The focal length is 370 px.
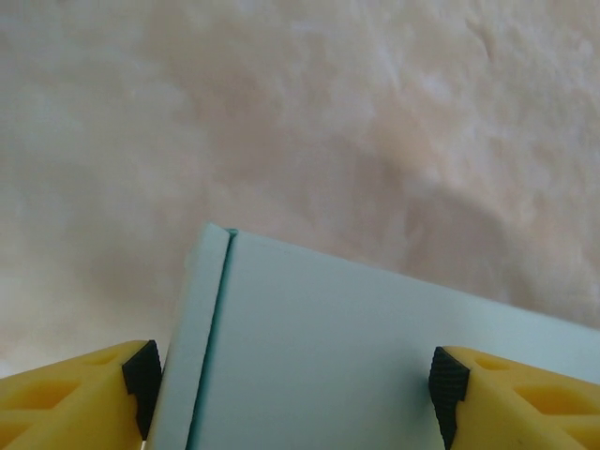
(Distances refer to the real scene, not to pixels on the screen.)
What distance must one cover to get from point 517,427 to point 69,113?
6.24 inches

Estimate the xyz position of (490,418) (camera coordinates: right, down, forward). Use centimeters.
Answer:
(3.7, 3.5, 6.8)

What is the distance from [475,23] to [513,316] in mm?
182

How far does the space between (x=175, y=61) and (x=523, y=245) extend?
215mm

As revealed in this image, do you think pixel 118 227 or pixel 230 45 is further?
pixel 230 45

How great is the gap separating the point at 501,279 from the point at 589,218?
0.313 feet

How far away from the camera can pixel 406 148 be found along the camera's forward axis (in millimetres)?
192

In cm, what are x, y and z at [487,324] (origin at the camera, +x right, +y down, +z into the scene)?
(6.3, 3.2, 11.9)

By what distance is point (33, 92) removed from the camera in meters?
0.130

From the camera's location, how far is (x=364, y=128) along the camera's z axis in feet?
0.598

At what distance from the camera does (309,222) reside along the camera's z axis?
167 mm

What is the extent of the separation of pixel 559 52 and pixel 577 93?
3.0cm

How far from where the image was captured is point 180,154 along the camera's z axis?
0.148 meters

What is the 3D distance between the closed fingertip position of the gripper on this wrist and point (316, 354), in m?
0.005

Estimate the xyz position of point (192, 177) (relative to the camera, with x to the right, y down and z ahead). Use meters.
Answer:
(-0.041, -0.020, 0.149)

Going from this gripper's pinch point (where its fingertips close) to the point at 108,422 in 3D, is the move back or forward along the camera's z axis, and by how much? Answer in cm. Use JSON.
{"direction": "back", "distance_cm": 2.4}

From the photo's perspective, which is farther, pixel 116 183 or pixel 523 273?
pixel 523 273

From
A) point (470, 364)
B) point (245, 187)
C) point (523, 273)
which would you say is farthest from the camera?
point (523, 273)

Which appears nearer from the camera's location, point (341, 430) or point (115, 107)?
point (341, 430)

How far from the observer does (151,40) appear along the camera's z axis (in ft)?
0.480

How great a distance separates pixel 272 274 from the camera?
93 millimetres

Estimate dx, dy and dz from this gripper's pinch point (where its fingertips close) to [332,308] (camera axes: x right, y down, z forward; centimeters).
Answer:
(0.9, -1.3, 0.4)

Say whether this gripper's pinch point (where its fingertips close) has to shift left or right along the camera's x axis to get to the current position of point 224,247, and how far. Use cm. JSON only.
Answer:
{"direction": "left", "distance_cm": 1.8}

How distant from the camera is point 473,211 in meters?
0.207

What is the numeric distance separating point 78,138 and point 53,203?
0.026m

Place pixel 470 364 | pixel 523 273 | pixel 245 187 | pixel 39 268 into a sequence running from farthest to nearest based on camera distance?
pixel 523 273 → pixel 245 187 → pixel 39 268 → pixel 470 364

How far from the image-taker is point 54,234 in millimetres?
129
